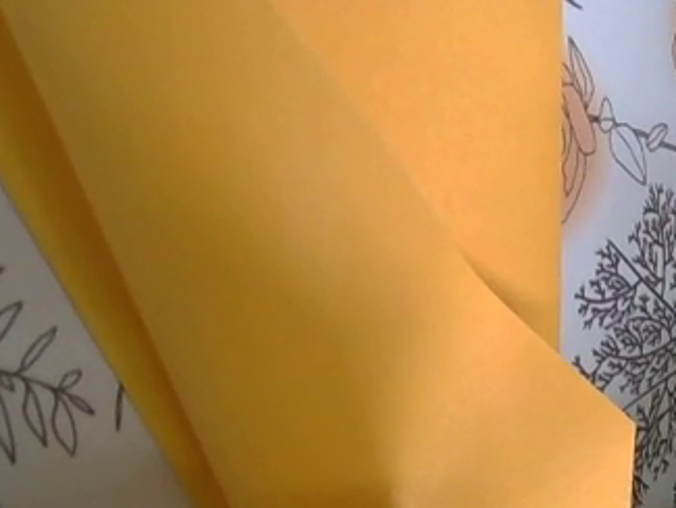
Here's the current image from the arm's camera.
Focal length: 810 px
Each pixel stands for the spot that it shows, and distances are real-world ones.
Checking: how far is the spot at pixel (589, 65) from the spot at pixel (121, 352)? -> 3.1 in
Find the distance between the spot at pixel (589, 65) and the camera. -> 4.6 in
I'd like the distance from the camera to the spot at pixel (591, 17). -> 4.6 in
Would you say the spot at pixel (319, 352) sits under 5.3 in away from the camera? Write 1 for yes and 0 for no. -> 1
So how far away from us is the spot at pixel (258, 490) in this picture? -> 3.4 in
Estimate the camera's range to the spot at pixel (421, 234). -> 3.4 in
